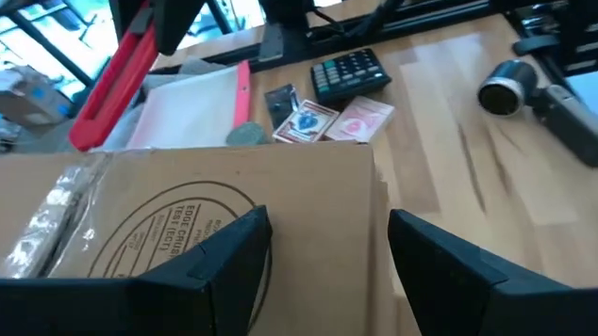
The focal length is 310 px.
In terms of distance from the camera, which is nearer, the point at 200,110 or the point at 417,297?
the point at 417,297

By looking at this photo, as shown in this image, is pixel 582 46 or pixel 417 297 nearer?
pixel 417 297

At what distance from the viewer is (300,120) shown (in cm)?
49.5

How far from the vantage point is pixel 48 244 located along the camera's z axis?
13.5cm

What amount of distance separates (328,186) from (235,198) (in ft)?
0.127

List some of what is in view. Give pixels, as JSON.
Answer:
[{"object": "printed ring", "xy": [186, 225]}]

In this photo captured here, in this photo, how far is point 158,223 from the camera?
0.420 feet

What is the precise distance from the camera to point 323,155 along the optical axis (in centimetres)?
13.0

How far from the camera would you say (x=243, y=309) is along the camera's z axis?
0.079 meters

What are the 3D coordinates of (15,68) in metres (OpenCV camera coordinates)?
(-2.096, -0.739, 2.265)

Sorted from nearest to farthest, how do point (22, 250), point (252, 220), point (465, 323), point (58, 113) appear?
point (465, 323) < point (252, 220) < point (22, 250) < point (58, 113)

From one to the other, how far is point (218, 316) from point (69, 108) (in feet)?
10.134

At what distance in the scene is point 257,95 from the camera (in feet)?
1.935

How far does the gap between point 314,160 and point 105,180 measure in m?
0.104

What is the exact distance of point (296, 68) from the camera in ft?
1.980

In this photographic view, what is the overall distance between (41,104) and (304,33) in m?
2.619

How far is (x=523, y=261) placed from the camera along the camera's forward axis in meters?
0.312

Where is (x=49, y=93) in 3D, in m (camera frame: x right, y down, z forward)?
(-1.945, -0.581, 2.378)
